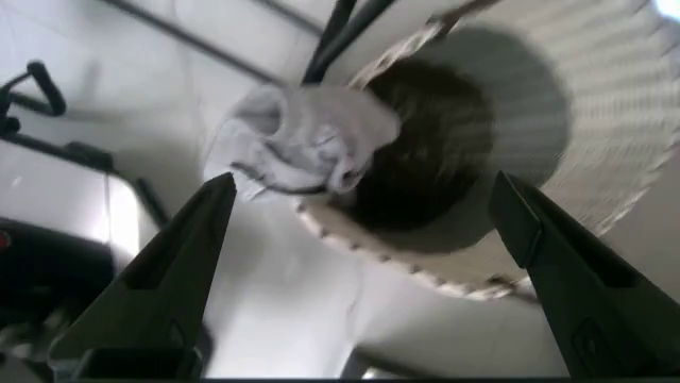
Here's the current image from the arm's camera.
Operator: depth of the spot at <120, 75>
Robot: 64.9 centimeters
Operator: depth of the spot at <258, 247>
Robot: 76.3 centimeters
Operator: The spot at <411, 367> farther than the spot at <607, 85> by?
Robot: 39.2 centimeters
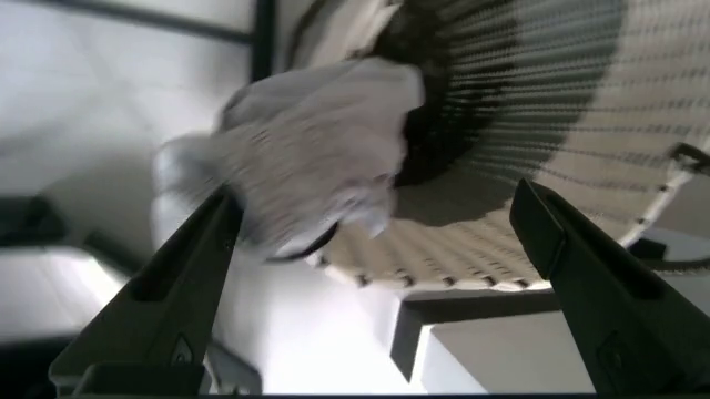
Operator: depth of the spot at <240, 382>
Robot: 50.4 centimeters
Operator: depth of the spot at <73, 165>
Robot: 52.6 centimeters
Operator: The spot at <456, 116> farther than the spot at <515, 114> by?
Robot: 9.3 centimeters
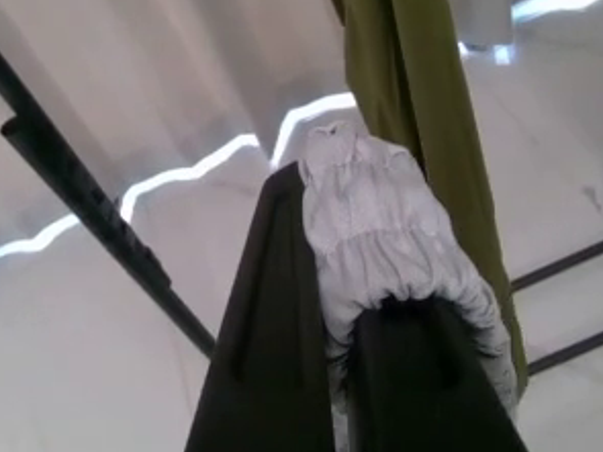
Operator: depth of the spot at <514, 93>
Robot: 141.0 centimeters
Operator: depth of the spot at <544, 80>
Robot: 141.0 centimeters
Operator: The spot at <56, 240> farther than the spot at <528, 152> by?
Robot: 24.7 centimeters
